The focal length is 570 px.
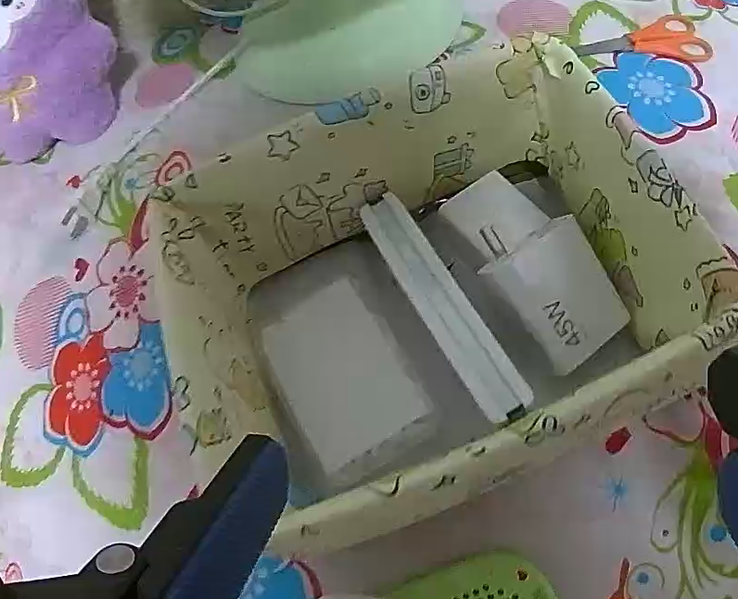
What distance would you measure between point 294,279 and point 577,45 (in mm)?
251

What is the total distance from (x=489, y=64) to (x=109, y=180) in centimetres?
29.0

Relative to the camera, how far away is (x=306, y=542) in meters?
0.17

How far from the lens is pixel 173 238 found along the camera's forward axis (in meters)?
0.23

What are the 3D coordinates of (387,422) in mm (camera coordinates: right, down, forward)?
(6, 50, 227)

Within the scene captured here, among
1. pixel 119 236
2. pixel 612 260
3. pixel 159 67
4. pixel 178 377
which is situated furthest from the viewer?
pixel 159 67

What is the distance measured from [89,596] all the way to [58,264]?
0.34 m

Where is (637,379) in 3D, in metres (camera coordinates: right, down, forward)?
(0.080, 0.025, 0.157)

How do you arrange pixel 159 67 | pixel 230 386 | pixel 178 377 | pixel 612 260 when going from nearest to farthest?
1. pixel 178 377
2. pixel 230 386
3. pixel 612 260
4. pixel 159 67

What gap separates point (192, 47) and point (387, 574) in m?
0.42

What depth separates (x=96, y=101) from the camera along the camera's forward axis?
1.281 feet

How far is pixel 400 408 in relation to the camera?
22.9 centimetres

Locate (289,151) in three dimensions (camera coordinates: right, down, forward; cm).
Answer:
(-3.5, -6.1, 23.3)

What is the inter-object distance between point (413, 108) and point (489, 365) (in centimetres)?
11.3

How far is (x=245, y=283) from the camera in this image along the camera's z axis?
289mm

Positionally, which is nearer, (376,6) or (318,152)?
(318,152)

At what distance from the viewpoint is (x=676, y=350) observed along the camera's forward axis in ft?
0.52

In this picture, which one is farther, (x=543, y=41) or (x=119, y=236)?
(x=119, y=236)

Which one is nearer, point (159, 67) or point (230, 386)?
point (230, 386)

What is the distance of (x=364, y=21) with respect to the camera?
0.36m

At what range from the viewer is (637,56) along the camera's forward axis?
33.9 cm

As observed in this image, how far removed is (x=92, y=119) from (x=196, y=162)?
0.380 feet

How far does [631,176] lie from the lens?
20.2 cm
